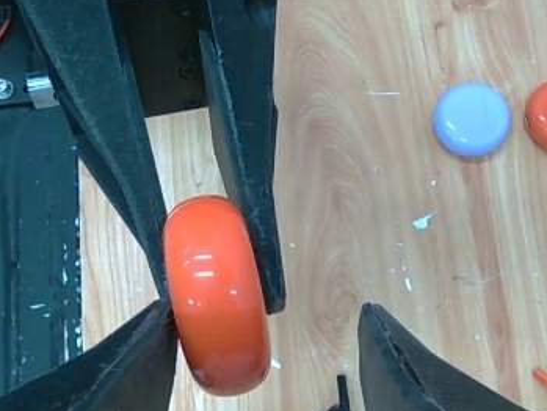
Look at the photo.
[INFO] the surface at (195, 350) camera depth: 13.9 centimetres
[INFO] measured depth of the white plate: White plate not found
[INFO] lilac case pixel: (475, 118)
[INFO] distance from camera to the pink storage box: No pink storage box visible
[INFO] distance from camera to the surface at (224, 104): 15.5 centimetres
